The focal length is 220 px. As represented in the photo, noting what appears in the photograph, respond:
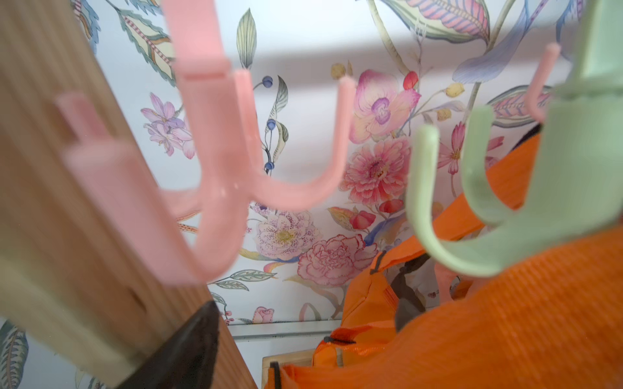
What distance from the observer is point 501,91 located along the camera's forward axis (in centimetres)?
27.4

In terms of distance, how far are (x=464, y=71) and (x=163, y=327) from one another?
348mm

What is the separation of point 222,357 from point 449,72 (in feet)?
1.101

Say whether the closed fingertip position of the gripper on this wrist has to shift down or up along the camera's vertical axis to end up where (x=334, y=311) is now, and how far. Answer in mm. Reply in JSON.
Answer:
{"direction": "down", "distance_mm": 210}

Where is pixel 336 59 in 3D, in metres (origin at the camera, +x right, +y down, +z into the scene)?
(0.032, -0.139, 0.248)

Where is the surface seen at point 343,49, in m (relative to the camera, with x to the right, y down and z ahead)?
(0.039, -0.146, 0.243)

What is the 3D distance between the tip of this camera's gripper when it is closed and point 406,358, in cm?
4.0

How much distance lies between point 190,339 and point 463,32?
0.341 meters

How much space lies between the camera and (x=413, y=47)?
24.5 centimetres

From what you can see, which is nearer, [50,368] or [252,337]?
[50,368]

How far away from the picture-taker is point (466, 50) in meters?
0.249

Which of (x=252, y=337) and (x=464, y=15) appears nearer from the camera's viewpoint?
(x=464, y=15)

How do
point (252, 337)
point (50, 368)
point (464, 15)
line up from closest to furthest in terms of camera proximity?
point (464, 15), point (50, 368), point (252, 337)

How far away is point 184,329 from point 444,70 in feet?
1.073

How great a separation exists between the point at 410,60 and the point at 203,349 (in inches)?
11.95

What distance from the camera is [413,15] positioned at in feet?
0.755

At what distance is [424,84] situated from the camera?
0.267 m

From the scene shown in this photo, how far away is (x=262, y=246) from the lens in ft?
1.298

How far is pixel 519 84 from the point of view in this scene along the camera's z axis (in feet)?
0.883

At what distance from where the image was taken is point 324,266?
43.0 cm

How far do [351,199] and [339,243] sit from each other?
9.4 centimetres

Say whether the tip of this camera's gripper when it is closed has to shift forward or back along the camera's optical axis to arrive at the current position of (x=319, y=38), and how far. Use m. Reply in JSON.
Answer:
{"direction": "forward", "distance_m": 0.142}

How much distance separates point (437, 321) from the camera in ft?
0.240

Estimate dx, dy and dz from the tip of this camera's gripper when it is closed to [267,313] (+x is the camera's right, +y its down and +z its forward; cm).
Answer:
(-9.3, 21.2, 39.8)

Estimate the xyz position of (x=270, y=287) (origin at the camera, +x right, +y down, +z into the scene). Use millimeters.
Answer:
(-80, 189, 452)

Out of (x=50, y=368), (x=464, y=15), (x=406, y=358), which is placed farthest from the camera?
(x=50, y=368)

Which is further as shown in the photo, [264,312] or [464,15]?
[264,312]
